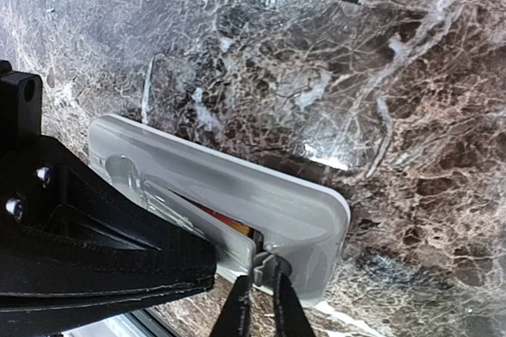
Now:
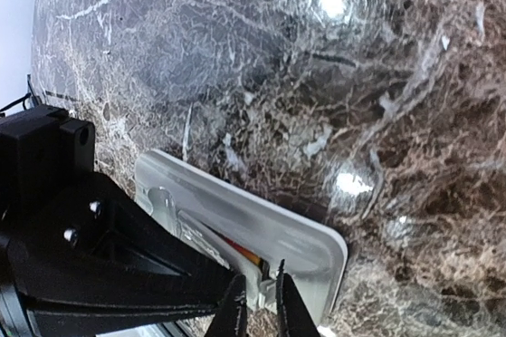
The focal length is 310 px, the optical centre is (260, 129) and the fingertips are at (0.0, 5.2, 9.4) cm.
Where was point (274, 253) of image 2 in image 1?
[266, 221]
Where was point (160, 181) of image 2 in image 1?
[118, 148]
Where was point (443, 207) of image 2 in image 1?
[459, 160]
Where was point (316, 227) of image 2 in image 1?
[314, 189]
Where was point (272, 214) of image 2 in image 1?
[259, 177]
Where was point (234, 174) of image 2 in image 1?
[207, 135]
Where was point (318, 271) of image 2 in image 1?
[318, 238]
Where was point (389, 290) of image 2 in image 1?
[396, 255]
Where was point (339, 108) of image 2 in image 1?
[340, 51]
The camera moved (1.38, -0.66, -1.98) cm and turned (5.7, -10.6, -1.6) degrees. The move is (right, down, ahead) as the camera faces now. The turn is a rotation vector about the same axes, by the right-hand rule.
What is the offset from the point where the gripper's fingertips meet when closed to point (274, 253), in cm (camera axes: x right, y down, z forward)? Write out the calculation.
In image 1: (266, 221)
Lens distortion: small
Without the rotation = (266, 221) rotated by (-5.7, 10.6, 1.6) degrees = (322, 259)
Disparity in x = 322 − 274 = 48 px
Pixels from centre = 322 − 260 = 62 px
Depth = (focal length × move right − pixels from centre × move ahead) / disparity = (310 × 1.38 − 62 × (-1.98)) / 48 = (427.8 − (-122.76)) / 48 = 550.56 / 48 = 11.5 cm
Right of the camera ≈ 0.6 cm
Down from the camera ≈ 4.9 cm
From the fingertips = (right, down, depth) − fingertips = (0.6, 4.9, 11.5) − (0.0, 5.2, 9.4) = (0.6, -0.3, 2.1) cm
If I closed now, would that point be between the fingertips? no
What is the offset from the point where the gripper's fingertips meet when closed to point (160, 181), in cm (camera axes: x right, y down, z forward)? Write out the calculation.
In image 1: (118, 148)
Lens distortion: too large to triangulate
Estimated depth ≈ 15.0 cm
Right of the camera ≈ -5.1 cm
Down from the camera ≈ 2.6 cm
From the fingertips = (right, down, depth) − fingertips = (-5.1, 2.6, 15.0) − (0.0, 5.2, 9.4) = (-5.1, -2.6, 5.6) cm
If I closed now, would that point be between the fingertips? no
